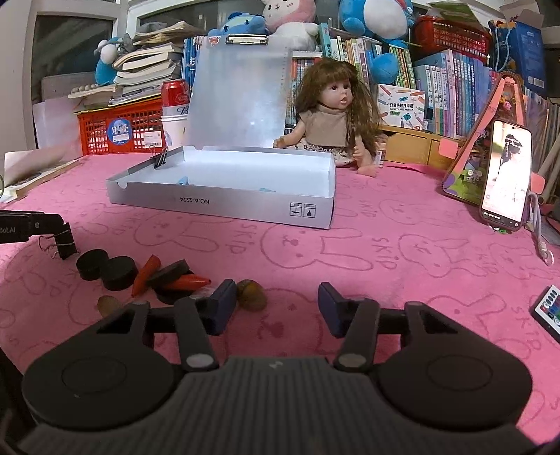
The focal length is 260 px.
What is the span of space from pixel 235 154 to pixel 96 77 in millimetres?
601

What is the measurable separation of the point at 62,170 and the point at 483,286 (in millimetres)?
823

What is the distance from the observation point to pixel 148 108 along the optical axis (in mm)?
582

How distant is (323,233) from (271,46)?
0.49 metres

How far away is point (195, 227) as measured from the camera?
270 mm

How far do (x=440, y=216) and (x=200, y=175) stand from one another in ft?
1.26

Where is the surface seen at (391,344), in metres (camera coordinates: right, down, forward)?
(0.068, 0.072, 0.132)

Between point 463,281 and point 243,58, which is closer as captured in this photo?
point 463,281

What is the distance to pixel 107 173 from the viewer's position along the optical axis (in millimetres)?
465

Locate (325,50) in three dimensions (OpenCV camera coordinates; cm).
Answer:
(11.8, -41.7, 52.4)

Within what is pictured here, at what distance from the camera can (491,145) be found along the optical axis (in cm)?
29.3

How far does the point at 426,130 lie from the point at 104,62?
35.93 inches

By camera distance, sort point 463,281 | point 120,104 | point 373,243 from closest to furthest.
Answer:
1. point 463,281
2. point 373,243
3. point 120,104

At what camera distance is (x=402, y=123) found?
531mm

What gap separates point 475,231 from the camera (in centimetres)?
28.7

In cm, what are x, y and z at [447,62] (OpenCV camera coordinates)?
(41.8, -39.2, 44.5)

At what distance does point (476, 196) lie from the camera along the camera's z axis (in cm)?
36.1

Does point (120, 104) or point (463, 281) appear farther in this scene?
point (120, 104)

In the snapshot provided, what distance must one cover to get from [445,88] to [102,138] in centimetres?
97.0

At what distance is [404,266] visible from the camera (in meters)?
0.22

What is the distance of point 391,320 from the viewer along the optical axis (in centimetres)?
8.1

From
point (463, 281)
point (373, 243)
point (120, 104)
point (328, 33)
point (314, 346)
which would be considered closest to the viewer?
point (314, 346)

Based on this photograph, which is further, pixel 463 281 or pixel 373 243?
pixel 373 243
